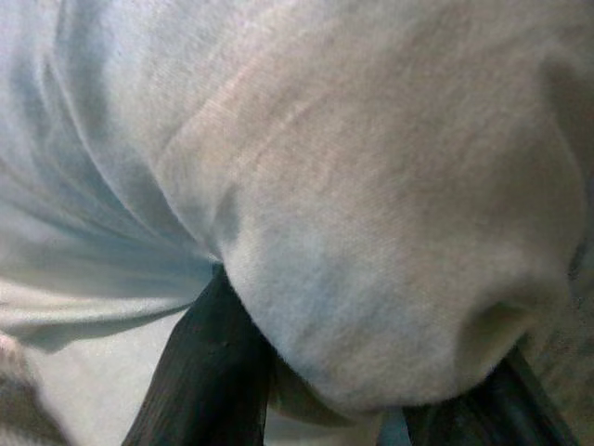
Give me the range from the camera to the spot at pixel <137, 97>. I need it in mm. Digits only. 62
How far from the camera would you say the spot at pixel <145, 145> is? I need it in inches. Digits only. 2.5
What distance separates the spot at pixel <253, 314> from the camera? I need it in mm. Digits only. 62
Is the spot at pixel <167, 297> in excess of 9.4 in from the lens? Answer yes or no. No
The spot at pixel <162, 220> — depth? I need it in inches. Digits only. 2.9
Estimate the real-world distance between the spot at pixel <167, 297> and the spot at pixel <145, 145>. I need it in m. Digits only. 0.053
